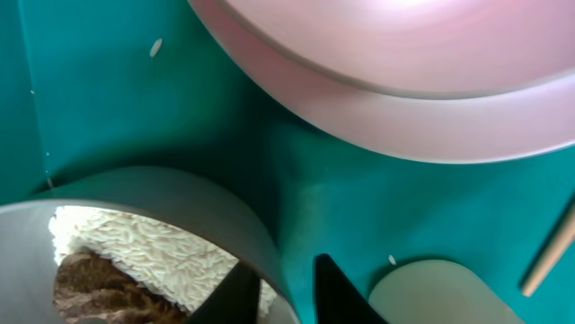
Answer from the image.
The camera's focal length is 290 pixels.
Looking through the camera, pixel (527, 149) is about 9.4 cm away.
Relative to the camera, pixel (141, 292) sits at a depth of 11.9 cm.
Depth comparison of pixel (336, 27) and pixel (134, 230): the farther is pixel (134, 230).
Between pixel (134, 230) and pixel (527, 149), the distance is 14.5 cm.
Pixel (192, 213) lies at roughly 9.0 cm from the camera.
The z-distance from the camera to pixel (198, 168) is 11.8 cm.
